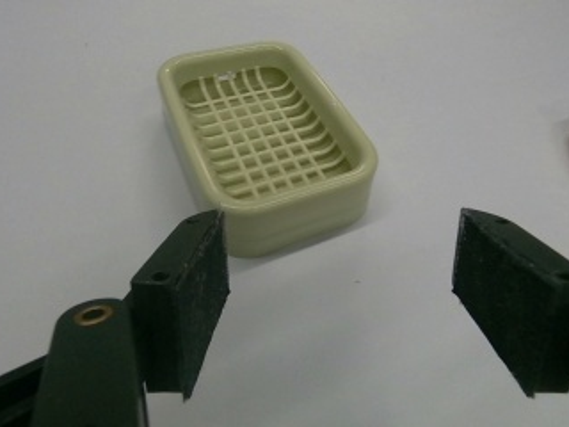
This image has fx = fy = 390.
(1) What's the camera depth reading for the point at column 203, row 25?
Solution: Roughly 30.3 cm from the viewpoint.
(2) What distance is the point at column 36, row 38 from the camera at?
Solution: 27.8 cm from the camera.
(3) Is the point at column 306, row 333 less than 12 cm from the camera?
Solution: nope
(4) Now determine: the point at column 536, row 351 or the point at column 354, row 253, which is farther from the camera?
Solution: I think the point at column 354, row 253.
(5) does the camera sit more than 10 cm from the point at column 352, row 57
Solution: yep
